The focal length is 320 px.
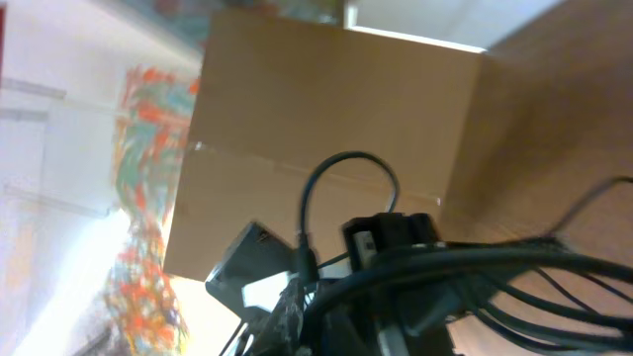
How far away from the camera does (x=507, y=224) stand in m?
0.566

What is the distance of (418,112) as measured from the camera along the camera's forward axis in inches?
34.11

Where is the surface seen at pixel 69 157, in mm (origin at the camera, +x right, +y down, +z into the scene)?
(-1934, -160, 2519)

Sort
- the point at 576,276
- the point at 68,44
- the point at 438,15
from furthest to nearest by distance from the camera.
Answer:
the point at 68,44 > the point at 438,15 > the point at 576,276

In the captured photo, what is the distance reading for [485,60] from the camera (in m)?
0.822

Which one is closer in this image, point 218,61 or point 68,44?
point 218,61

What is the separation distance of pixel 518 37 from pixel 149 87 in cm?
246.6

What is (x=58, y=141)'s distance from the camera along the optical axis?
98.68 inches

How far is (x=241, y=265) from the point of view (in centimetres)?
23.0

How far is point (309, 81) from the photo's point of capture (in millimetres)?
886

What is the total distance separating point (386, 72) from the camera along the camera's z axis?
0.865 m

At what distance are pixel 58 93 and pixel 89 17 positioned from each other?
107.9cm

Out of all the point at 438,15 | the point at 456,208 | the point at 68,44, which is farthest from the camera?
the point at 68,44

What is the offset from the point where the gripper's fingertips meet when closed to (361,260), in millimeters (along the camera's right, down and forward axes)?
(30, 17, 107)

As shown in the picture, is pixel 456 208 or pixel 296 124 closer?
pixel 456 208

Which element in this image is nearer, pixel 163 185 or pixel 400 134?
pixel 400 134

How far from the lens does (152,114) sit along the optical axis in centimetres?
245.6

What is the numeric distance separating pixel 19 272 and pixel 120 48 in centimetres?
189.7

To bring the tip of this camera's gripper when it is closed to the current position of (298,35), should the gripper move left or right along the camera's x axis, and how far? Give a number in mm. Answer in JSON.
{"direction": "left", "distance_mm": 43}

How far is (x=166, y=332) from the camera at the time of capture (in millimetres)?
2643

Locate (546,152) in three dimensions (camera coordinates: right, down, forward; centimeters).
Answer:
(37.0, -4.0, 50.6)

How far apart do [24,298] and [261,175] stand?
2802 millimetres

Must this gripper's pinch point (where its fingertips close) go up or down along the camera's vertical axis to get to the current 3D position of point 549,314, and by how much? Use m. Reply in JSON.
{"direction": "down", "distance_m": 0.149}

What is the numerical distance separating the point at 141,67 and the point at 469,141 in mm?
2454

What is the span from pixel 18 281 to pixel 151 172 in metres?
1.296

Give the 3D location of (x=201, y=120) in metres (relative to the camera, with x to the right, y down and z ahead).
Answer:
(-0.325, -0.167, 0.927)

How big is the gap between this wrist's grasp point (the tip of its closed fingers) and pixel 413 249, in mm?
112
